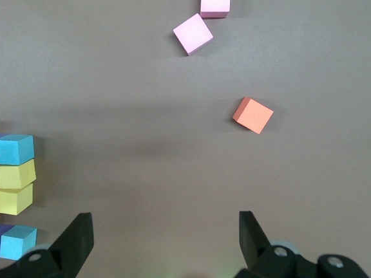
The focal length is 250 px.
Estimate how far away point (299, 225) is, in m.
0.657
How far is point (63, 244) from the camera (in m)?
0.114
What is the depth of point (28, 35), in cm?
59.9
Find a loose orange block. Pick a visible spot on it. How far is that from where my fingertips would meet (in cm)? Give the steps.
Where the fingertips would meet: pixel (166, 215), depth ~ 16.4 cm
Loose orange block: pixel (252, 115), depth ~ 54.4 cm
Ahead = object depth - fingertip depth = 54.4 - 16.4 = 38.0 cm
Right of the fingertips ~ 16.3 cm
Down from the fingertips ~ -7.9 cm
Straight-line distance = sqrt(ahead**2 + right**2 + down**2) = sqrt(38.0**2 + 16.3**2 + (-7.9)**2) = 42.1 cm
